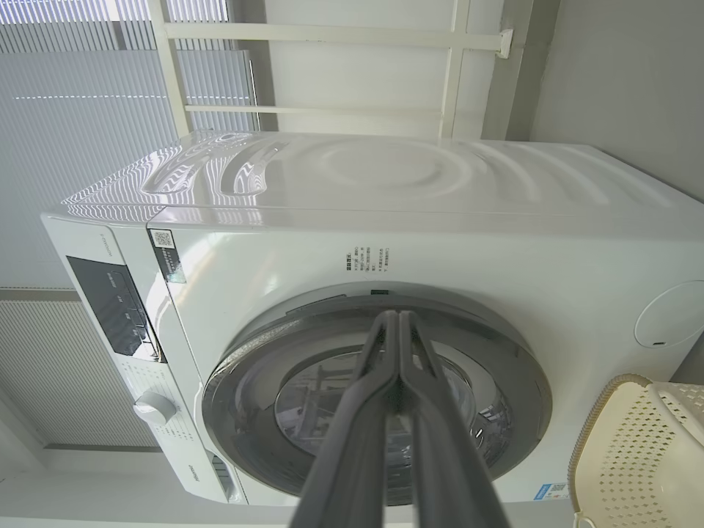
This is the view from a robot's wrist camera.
In this image, the depth of the point at (146, 309) is roughly 16.8 inches.
The distance between the lens and the point at (472, 328) is 13.9 inches.
How much farther the point at (95, 400) is than the point at (41, 279) from the camera: 11.0 inches.
From where the picture was taken, the point at (367, 103) is about 41.0 inches away.
Out of the point at (162, 479) and the point at (47, 68), the one further from the camera is the point at (162, 479).
The direct distance between the point at (162, 479) and the point at (47, 68) works out to 67.3 inches.
